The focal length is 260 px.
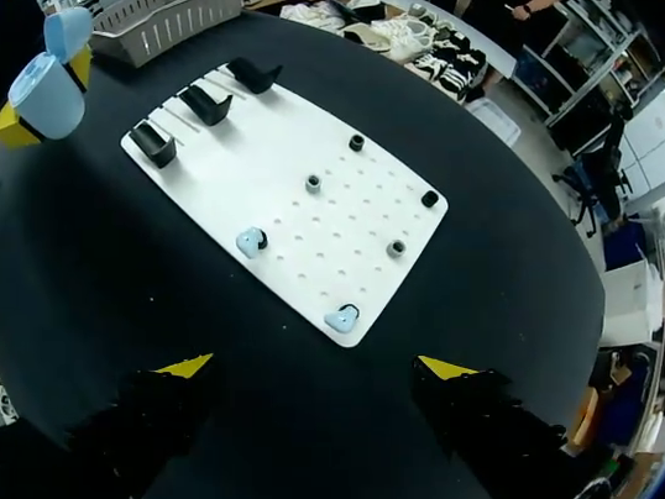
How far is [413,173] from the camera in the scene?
22.5 centimetres

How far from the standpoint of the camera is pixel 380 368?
178 millimetres

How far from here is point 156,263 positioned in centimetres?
17.0

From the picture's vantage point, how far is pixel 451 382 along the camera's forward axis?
0.080m

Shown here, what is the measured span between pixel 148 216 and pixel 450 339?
0.275 meters

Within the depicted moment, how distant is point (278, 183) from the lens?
199mm

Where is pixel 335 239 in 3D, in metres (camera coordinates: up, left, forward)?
(0.008, -0.002, 0.193)

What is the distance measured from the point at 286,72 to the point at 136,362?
0.334 metres

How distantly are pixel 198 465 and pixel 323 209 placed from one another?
0.230 metres

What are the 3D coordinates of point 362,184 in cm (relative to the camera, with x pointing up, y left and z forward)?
(5.4, -2.5, 21.2)

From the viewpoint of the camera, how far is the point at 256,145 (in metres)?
0.207

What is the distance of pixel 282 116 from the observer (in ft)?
0.725

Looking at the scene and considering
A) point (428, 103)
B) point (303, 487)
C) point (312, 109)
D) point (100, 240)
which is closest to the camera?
point (303, 487)

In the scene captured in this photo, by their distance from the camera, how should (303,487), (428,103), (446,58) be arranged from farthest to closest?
1. (446,58)
2. (428,103)
3. (303,487)

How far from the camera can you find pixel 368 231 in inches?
7.87

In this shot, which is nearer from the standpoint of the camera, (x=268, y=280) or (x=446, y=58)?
(x=268, y=280)

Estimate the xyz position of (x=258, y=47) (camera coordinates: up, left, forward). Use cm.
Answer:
(28.2, 9.5, 27.0)

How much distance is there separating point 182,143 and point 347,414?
0.268 m

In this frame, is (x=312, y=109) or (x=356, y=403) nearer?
(x=356, y=403)

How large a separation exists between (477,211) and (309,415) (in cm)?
24.3

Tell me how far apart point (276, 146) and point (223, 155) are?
47 millimetres

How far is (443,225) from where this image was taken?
22.4 centimetres
